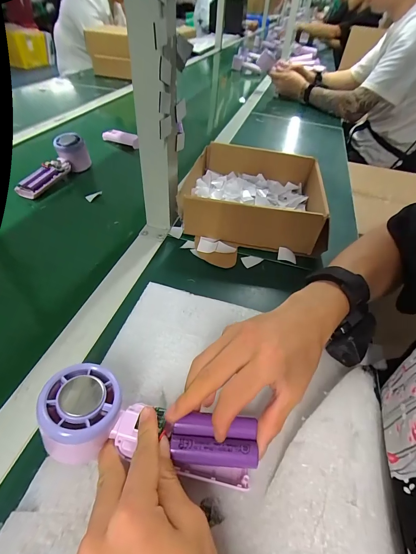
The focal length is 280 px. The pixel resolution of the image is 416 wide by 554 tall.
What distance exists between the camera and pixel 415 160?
1.171 metres

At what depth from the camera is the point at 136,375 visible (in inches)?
10.86

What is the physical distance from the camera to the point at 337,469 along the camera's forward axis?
0.219 m

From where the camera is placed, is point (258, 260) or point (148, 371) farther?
point (258, 260)

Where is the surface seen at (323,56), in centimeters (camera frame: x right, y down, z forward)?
(83.5, -160.1, 205.3)

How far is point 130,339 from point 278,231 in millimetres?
251

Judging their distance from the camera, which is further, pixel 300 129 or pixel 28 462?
pixel 300 129

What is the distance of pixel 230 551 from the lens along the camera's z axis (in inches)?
7.80

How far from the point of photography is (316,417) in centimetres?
24.2

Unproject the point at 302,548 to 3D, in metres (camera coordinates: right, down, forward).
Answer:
(0.065, 0.186, 0.194)

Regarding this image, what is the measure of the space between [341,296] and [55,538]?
291 mm

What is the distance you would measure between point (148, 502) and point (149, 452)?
0.108 feet

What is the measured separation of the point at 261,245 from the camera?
1.420 feet

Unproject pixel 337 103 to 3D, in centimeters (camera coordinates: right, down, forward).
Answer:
(43.6, -58.4, 95.2)

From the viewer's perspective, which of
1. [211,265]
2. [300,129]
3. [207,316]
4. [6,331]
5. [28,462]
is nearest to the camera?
[28,462]

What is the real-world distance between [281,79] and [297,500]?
48.35 inches

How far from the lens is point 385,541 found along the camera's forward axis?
0.197 m

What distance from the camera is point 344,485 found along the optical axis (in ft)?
0.699

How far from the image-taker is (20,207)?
21.44 inches

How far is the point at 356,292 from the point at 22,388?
33.5cm

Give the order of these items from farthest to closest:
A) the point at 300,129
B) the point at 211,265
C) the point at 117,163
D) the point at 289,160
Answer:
1. the point at 300,129
2. the point at 117,163
3. the point at 289,160
4. the point at 211,265

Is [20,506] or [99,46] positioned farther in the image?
[99,46]

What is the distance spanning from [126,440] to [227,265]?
0.256 m
